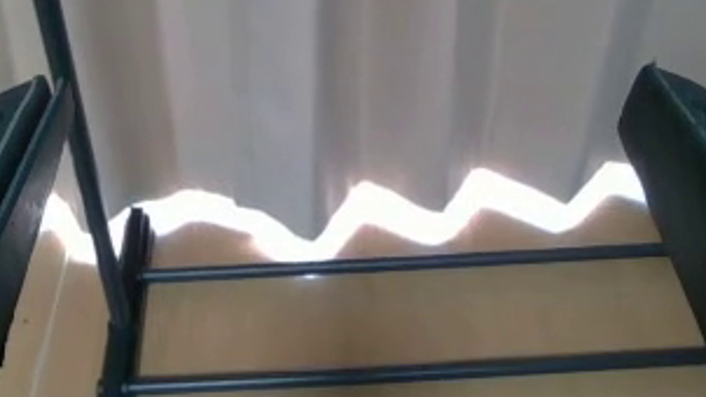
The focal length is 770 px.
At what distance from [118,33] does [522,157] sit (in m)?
0.536

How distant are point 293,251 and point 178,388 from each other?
9.39 inches

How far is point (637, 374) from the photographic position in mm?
911

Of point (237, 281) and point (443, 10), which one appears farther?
point (237, 281)

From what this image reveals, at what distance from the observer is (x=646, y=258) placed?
1.033 meters

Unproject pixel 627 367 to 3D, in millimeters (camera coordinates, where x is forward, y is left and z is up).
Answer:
(913, -308, -189)

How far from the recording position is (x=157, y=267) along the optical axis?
3.286 ft

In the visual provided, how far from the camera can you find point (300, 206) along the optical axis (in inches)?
37.60

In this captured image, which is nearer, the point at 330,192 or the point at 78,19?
the point at 78,19

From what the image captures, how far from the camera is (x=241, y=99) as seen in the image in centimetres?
89.2

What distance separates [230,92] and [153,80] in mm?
97

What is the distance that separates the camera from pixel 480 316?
96.3cm

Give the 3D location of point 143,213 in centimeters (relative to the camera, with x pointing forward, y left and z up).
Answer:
(104.0, 29.2, -1.8)

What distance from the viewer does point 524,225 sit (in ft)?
3.479

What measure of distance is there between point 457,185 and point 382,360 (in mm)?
256

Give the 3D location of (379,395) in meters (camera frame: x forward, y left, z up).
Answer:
(0.880, -0.027, -0.217)

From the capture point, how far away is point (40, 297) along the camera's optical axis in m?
0.955

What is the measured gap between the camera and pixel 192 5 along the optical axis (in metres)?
0.835

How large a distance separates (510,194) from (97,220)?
1.840 feet

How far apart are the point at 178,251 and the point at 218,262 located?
0.196 feet
